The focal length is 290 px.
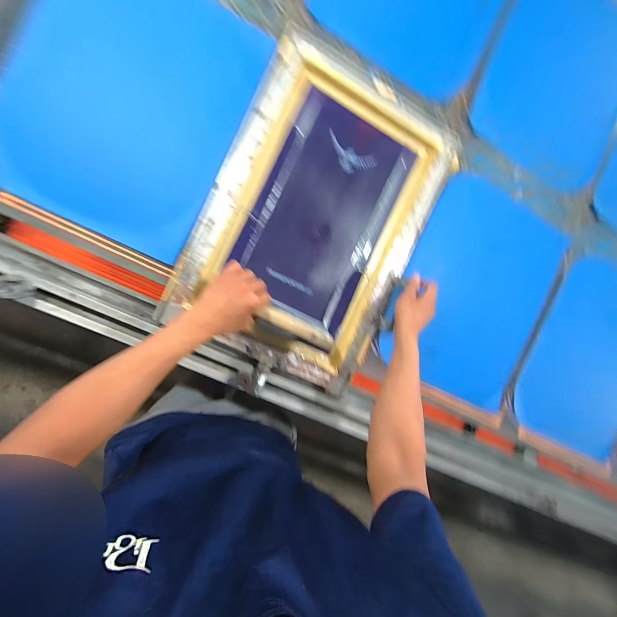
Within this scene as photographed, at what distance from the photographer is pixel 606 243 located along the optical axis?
0.808 m

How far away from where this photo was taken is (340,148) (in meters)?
0.567

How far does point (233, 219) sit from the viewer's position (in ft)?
1.742

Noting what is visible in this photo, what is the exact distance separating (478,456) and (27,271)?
993 mm

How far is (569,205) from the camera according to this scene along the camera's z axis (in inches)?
26.44

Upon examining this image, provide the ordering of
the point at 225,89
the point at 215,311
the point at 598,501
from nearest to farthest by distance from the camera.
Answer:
the point at 215,311 → the point at 225,89 → the point at 598,501

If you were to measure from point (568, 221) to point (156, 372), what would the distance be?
35.95 inches

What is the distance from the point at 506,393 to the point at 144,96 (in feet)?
3.486

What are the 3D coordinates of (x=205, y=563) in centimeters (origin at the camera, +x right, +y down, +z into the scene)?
(-7.6, 18.9, 21.2)

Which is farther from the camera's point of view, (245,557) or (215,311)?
(215,311)

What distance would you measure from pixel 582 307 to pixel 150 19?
52.29 inches

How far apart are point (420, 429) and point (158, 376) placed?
0.374m

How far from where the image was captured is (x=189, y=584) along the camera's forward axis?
0.637 feet

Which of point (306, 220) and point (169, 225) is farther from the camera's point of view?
point (169, 225)

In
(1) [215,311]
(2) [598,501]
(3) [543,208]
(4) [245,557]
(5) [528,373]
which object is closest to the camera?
(4) [245,557]

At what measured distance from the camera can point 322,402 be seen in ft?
1.910

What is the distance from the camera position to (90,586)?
186 millimetres

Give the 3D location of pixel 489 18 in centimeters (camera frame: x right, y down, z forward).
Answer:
(38.0, -60.9, 60.1)

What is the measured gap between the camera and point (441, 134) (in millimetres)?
589

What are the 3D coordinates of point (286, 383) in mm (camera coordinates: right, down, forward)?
(-43, 146, 560)

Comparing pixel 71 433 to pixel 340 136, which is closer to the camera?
pixel 71 433

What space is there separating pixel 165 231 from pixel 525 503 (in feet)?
3.631

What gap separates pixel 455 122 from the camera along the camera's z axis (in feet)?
2.017
